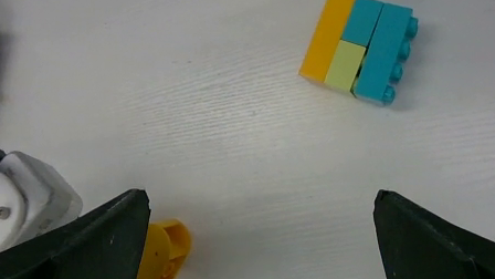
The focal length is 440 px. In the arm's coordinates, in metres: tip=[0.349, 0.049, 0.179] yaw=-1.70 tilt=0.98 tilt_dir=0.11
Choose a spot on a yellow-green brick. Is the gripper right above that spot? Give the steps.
Yellow-green brick: pixel (349, 54)
Going straight down, the gripper lands at: (345, 187)
Gap right in the picture ≈ 0.010 m
Gap up in the picture ≈ 0.088 m
Picture right, in the arm's axes = (cos(yaw), sin(yaw)) = (cos(-1.70), sin(-1.70)) = (-0.129, -0.992)
Picture up, in the arm's axes = (-sin(yaw), cos(yaw)) = (0.992, -0.129)
Move = gap right · picture right + gap up · picture up = 0.010 · (-0.129, -0.992) + 0.088 · (0.992, -0.129) = (0.086, -0.021) m
Target = tip + move = (0.349, 0.049) + (0.086, -0.021) = (0.435, 0.028) m
Length of the move = √(0.086² + (-0.021)²) = 0.089 m
Lined up (within 0.02 m)? 0.089 ≥ 0.02, so no
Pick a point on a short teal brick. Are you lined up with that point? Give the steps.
Short teal brick: pixel (362, 21)
Going straight down, the gripper lands at: (345, 187)
Gap right in the picture ≈ 0.019 m
Gap up in the picture ≈ 0.109 m
Picture right, in the arm's axes = (cos(yaw), sin(yaw)) = (cos(-1.70), sin(-1.70)) = (-0.129, -0.992)
Picture up, in the arm's axes = (-sin(yaw), cos(yaw)) = (0.992, -0.129)
Move = gap right · picture right + gap up · picture up = 0.019 · (-0.129, -0.992) + 0.109 · (0.992, -0.129) = (0.106, -0.033) m
Target = tip + move = (0.349, 0.049) + (0.106, -0.033) = (0.455, 0.016) m
Length of the move = √(0.106² + (-0.033)²) = 0.111 m
Lined up (within 0.02 m)? 0.111 ≥ 0.02, so no
